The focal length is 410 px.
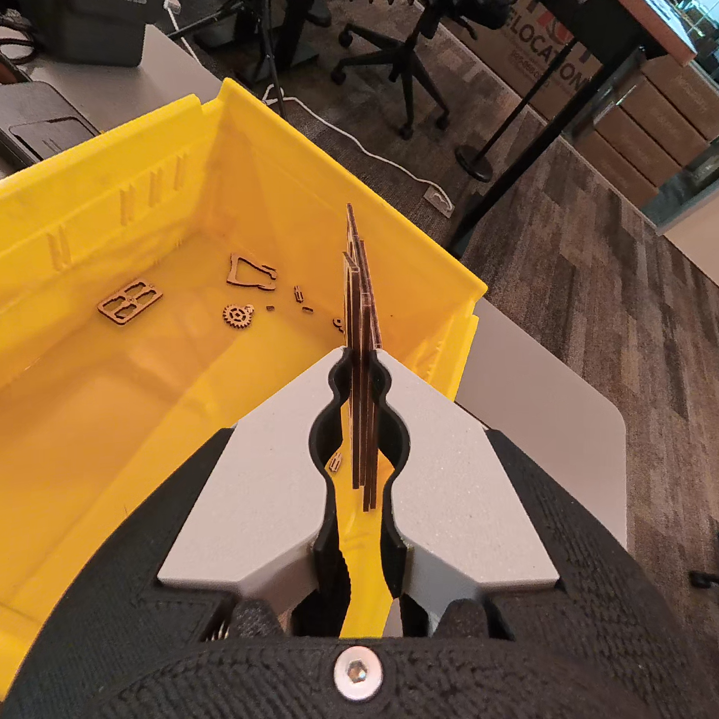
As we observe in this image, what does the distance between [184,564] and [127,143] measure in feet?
0.709

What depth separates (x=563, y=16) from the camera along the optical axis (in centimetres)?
115.3

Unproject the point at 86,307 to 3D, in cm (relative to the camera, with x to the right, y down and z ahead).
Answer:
(-16.2, -2.9, 24.7)

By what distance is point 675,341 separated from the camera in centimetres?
248.9

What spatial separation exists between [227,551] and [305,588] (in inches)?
0.60

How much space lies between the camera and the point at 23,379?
22.1 centimetres

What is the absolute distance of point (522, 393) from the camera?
42.3cm

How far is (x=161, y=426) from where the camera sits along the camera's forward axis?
0.241 metres

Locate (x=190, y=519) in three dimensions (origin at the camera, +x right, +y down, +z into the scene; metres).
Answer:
(-0.031, 0.030, 0.072)

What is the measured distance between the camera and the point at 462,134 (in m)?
2.425

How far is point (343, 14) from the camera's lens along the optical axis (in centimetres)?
239.5

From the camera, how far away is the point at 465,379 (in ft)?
1.285

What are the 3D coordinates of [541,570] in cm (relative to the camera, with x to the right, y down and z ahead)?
(2.9, 3.4, 6.3)

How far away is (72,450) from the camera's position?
0.214 metres

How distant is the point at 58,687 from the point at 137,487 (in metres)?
0.192
